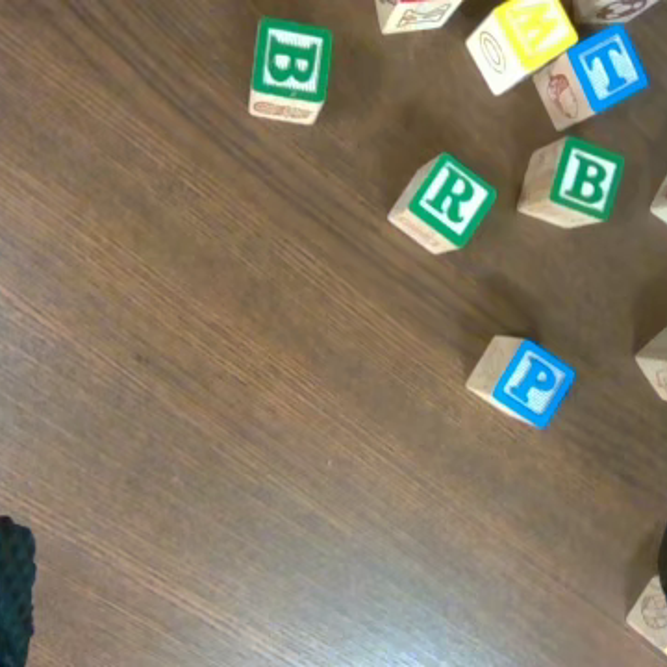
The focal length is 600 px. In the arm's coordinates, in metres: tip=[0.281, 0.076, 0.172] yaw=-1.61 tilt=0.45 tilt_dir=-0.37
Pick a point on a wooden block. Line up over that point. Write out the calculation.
Wooden block: pixel (293, 52)
Going straight down, the gripper lands at: (264, 396)
Offset right in the image ≈ 0.009 m
Offset up in the image ≈ 0.142 m
Image right, in the arm's axes = (cos(yaw), sin(yaw)) = (cos(-1.61), sin(-1.61)) = (-0.039, -0.999)
Image up, in the arm's axes = (-sin(yaw), cos(yaw)) = (0.999, -0.039)
Move = offset right × image right + offset up × image up = 0.009 × (-0.039, -0.999) + 0.142 × (0.999, -0.039) = (0.142, -0.015) m
Goal = tip + move = (0.281, 0.076) + (0.142, -0.015) = (0.423, 0.061) m
Length of the move = √(0.142² + (-0.015)²) = 0.143 m
Lined up to begin with (within 0.02 m)? 0.143 ≥ 0.02, so no
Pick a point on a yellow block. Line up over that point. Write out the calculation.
Yellow block: pixel (540, 26)
Going straight down, the gripper lands at: (264, 396)
Offset right in the image ≈ 0.116 m
Offset up in the image ≈ 0.162 m
Image right, in the arm's axes = (cos(yaw), sin(yaw)) = (cos(-1.61), sin(-1.61)) = (-0.039, -0.999)
Image up, in the arm's axes = (-sin(yaw), cos(yaw)) = (0.999, -0.039)
Move = offset right × image right + offset up × image up = 0.116 × (-0.039, -0.999) + 0.162 × (0.999, -0.039) = (0.157, -0.122) m
Goal = tip + move = (0.281, 0.076) + (0.157, -0.122) = (0.438, -0.046) m
Length of the move = √(0.157² + (-0.122)²) = 0.199 m
Lined up to begin with (within 0.02 m)? 0.199 ≥ 0.02, so no
